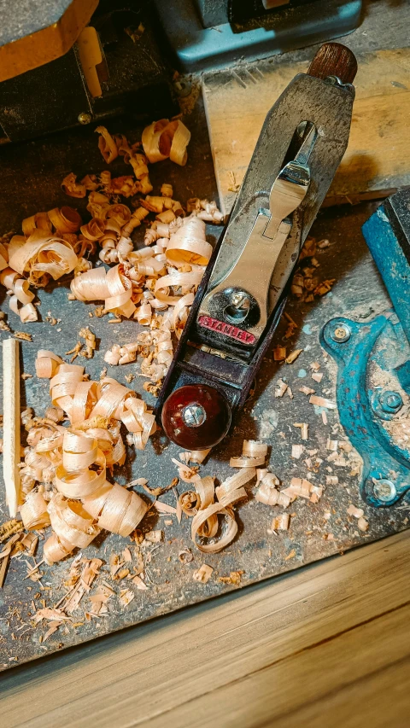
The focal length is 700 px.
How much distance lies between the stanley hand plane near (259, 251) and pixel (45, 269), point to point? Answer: Best guess: 0.138 m.
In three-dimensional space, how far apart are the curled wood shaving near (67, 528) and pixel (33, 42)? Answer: About 0.241 m.
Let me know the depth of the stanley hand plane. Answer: Roughly 0.344 m.
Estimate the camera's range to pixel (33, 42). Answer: Roughly 0.284 m.
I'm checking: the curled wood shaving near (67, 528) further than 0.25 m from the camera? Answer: Yes
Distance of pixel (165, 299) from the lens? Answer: 0.413 m, roughly.
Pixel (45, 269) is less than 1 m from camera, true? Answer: Yes
